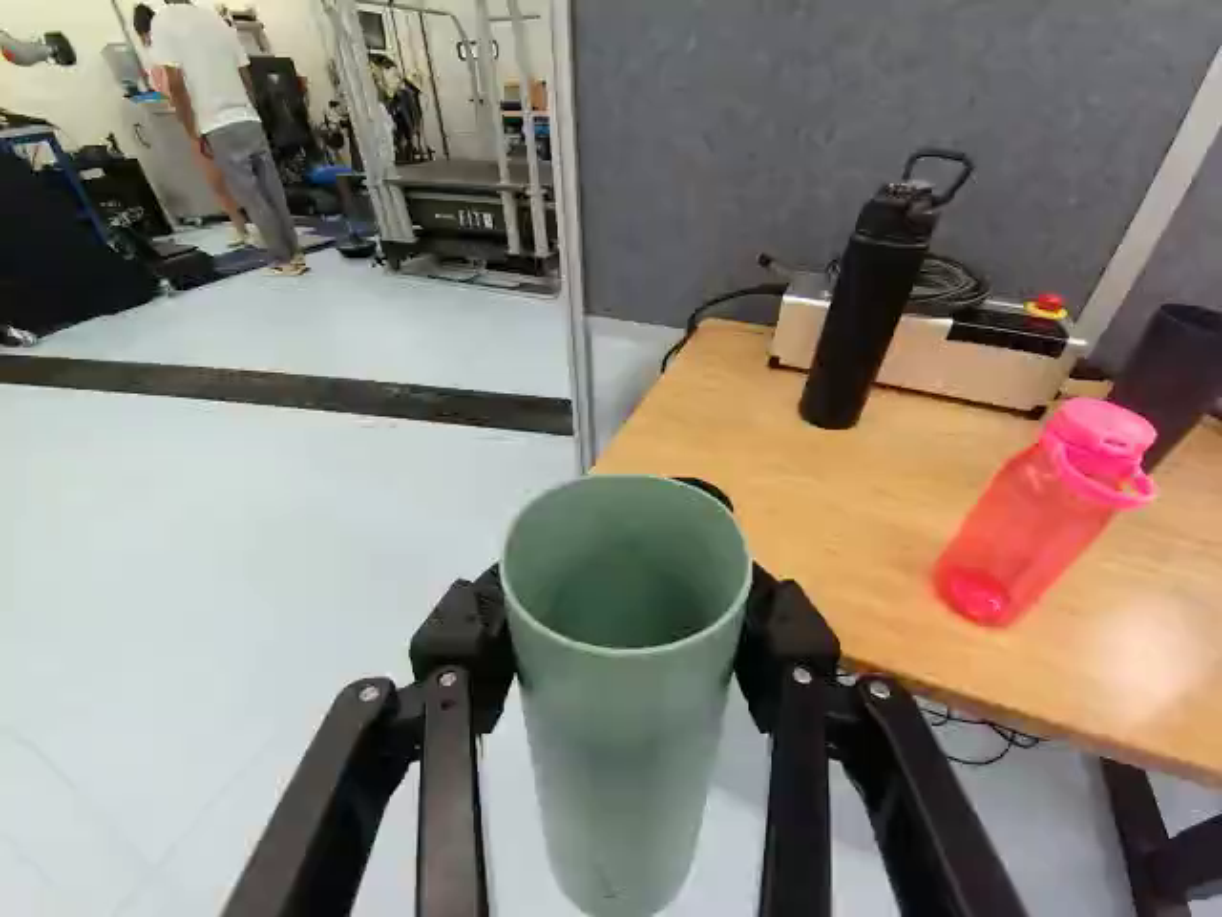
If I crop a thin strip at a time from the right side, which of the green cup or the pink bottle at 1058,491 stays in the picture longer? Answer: The green cup.
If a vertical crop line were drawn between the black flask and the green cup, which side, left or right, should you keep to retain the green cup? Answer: Left.
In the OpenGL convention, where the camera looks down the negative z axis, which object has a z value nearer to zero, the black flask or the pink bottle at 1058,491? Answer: The pink bottle.
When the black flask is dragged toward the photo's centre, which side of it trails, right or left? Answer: Right.
